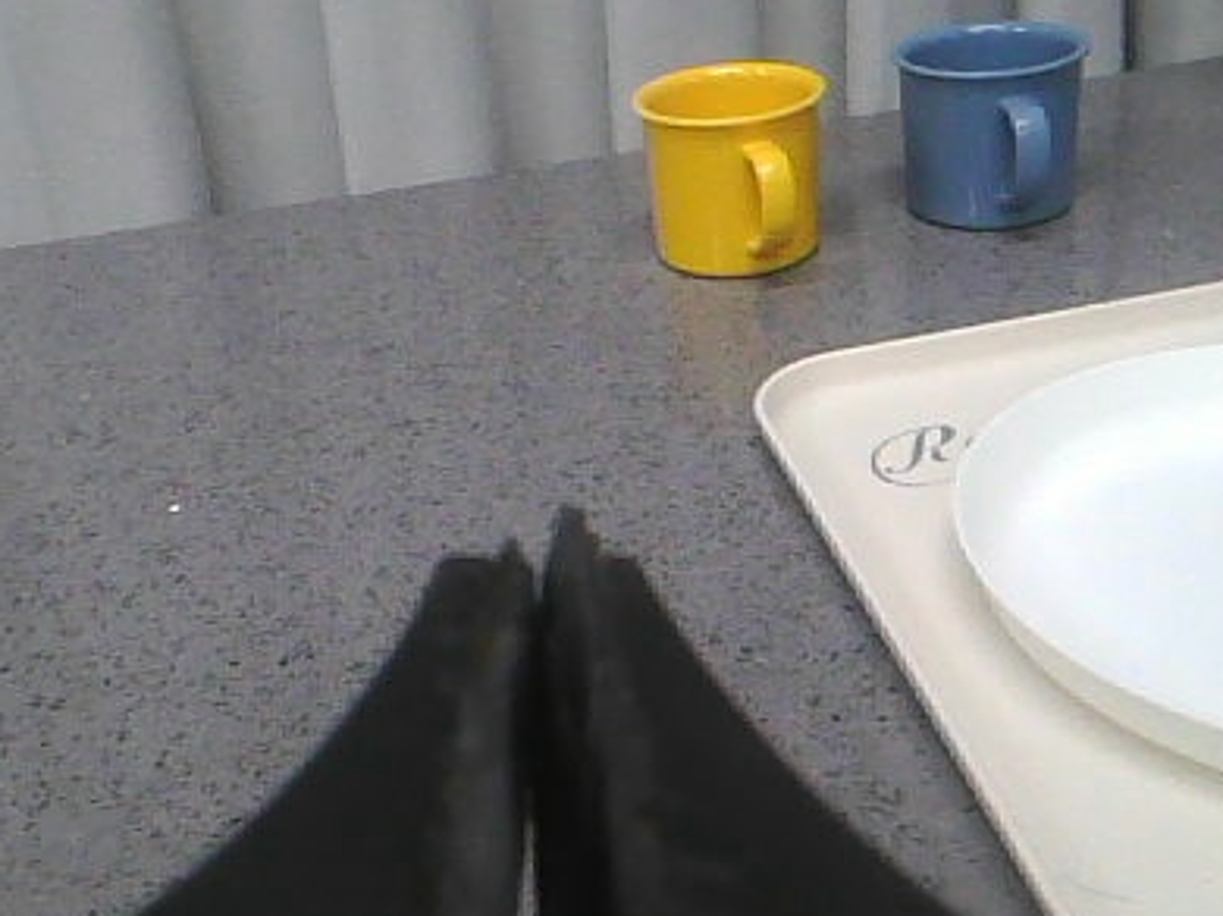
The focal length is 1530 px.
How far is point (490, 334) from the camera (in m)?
0.603
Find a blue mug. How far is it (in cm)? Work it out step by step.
Location: (992, 89)
Endpoints: (904, 125), (1077, 125)
Size in pixels = 1077 - 904 = 173 px
Physical size ~ 6.7 cm
Distance from the camera = focal length * physical size / size in pixels = 1530 * 6.7 / 173 = 59.3 cm
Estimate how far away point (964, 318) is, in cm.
56.6
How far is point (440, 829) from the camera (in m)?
0.075
